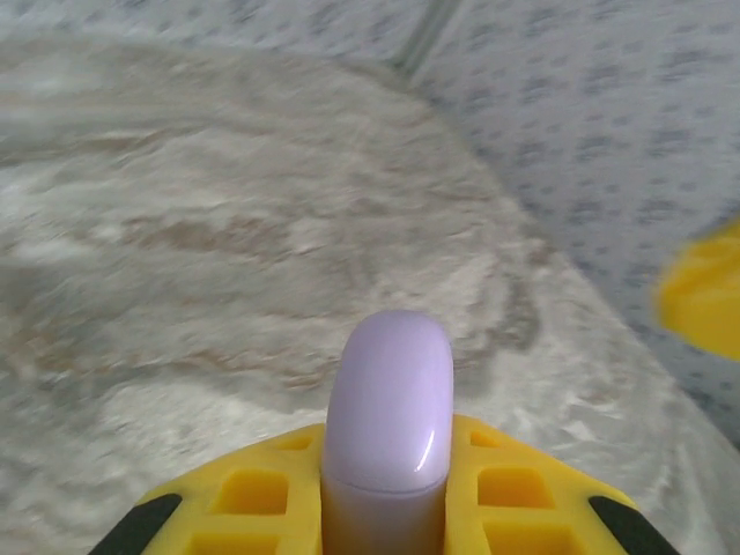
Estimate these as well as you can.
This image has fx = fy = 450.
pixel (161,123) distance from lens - 36.3 centimeters
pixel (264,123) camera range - 43.3 centimeters
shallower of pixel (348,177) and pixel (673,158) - Pixel (348,177)
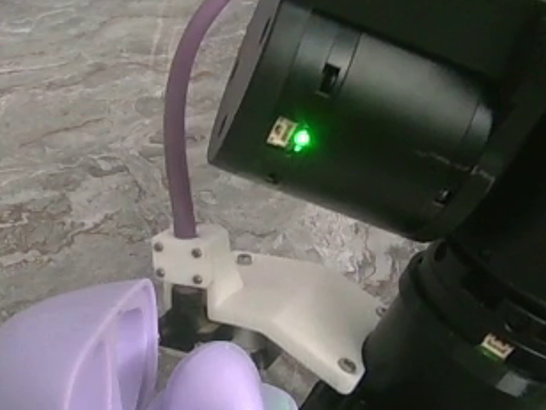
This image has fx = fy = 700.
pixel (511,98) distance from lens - 15.3 centimeters
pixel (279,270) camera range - 22.6 centimeters
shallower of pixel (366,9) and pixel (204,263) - Pixel (366,9)
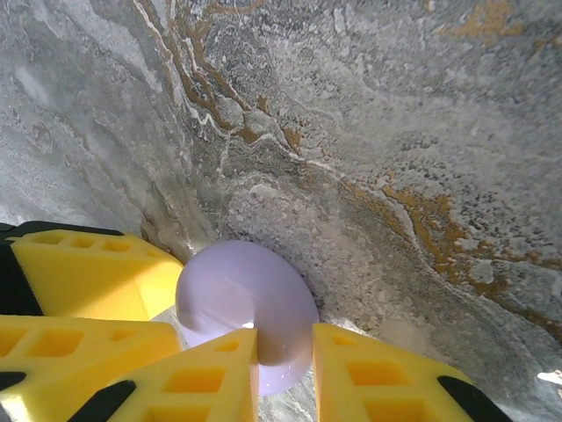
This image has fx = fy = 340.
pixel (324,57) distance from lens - 8.0 centimeters
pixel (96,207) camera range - 16.9 centimeters
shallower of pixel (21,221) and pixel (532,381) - Pixel (532,381)
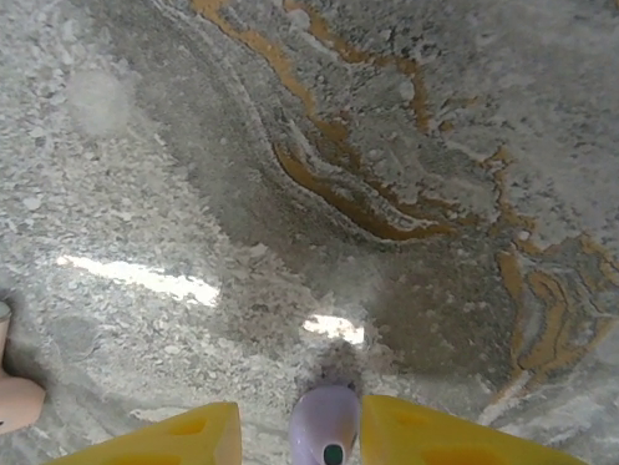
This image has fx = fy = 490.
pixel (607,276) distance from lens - 8.7 centimeters
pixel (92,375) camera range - 11.3 centimeters
